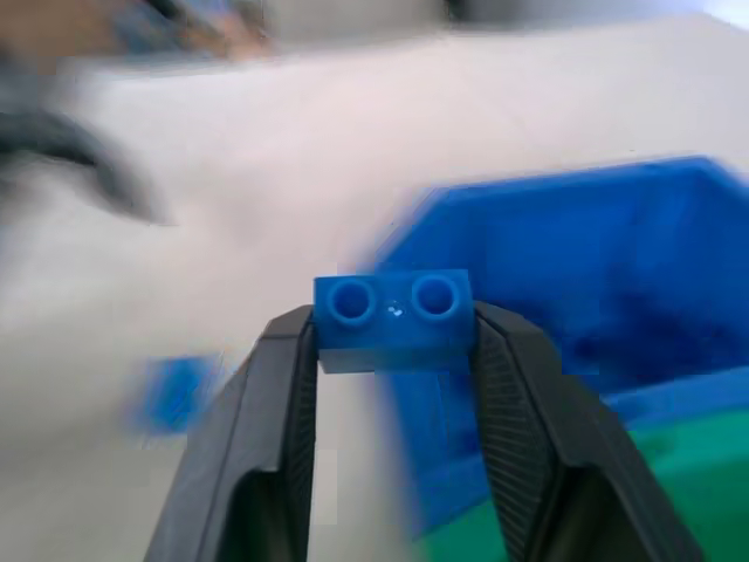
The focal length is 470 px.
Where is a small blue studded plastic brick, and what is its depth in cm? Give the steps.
Position in the image: (393, 320)
Opposite edges: (315, 324), (473, 317)
Span in the image = sqrt((473 - 315)^2 + (324 - 317)^2) = 158 px
Actual span: about 3.1 cm
Distance from the camera = focal length * actual span / span in the image = 470 * 3.1 / 158 = 9.2 cm
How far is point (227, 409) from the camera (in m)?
0.065
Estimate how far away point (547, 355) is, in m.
0.072
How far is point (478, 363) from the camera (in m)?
0.089
